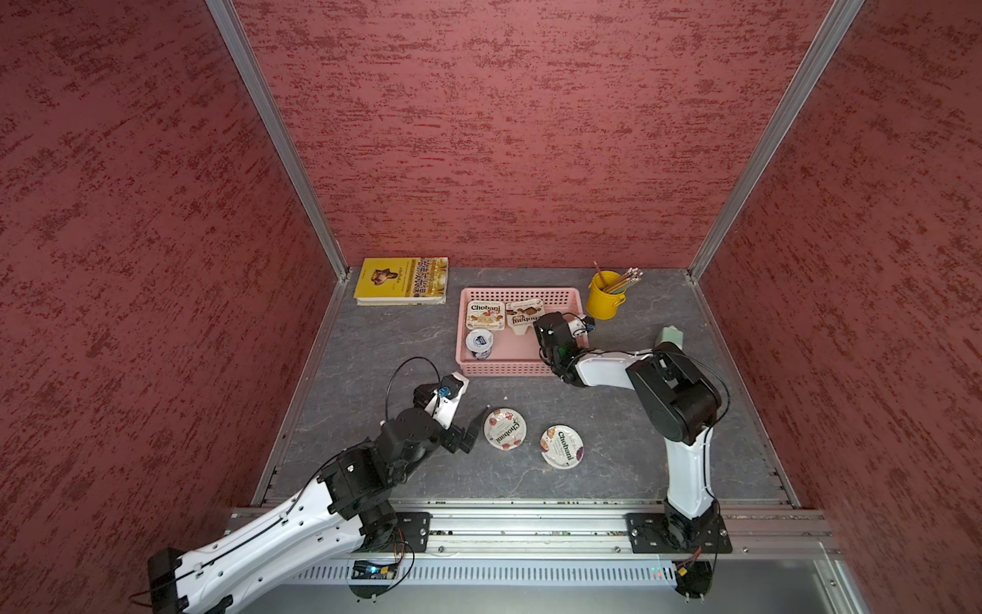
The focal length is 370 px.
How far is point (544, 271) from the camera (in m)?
1.235
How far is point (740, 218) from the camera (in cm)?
105.1
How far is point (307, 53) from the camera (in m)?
0.784
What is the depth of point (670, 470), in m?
0.631
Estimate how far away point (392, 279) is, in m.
1.156
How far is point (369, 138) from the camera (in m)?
0.922
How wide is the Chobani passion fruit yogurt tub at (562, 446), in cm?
10.0
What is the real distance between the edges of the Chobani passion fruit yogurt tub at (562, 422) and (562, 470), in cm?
10.0
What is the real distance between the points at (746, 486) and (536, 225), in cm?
84.1
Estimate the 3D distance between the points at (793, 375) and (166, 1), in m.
1.419
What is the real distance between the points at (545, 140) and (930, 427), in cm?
89.5
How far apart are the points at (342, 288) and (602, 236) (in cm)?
86.0
